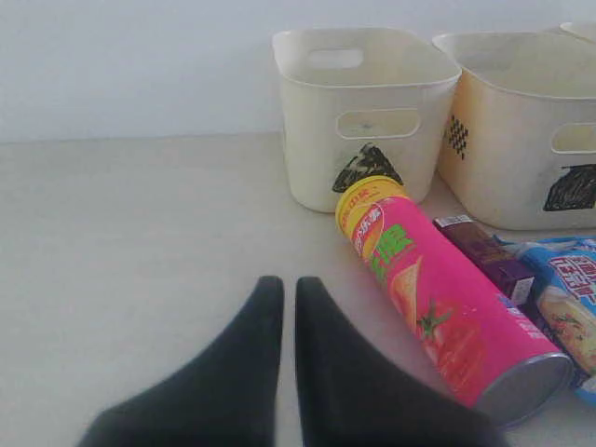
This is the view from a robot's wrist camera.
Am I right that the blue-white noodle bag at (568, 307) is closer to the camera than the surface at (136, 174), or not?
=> yes
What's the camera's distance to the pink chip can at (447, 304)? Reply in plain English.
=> From the viewpoint of this photo, the pink chip can at (447, 304) is 30.3 cm away.
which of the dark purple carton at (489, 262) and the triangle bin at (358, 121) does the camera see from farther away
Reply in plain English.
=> Of the dark purple carton at (489, 262) and the triangle bin at (358, 121), the camera is farther from the triangle bin.
